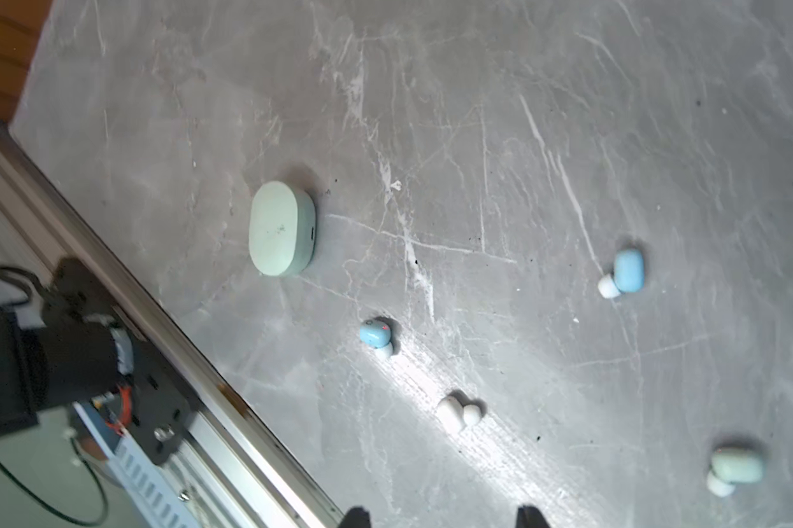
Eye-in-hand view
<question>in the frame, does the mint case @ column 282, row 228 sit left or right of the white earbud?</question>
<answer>left</answer>
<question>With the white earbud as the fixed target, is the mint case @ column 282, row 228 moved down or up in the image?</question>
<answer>down</answer>
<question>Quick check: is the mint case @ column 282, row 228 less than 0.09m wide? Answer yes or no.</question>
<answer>yes</answer>
